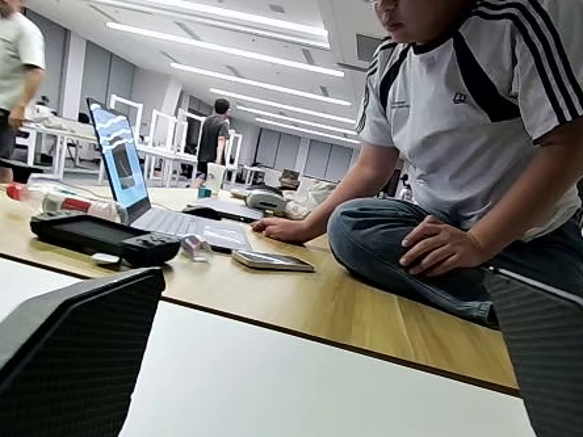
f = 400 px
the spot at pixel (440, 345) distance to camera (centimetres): 49.6
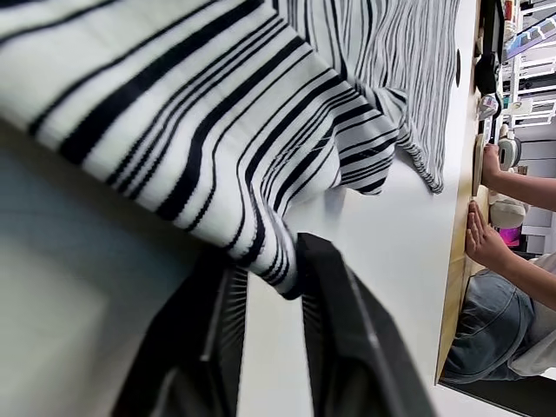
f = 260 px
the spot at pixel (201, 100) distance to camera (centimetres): 6.7
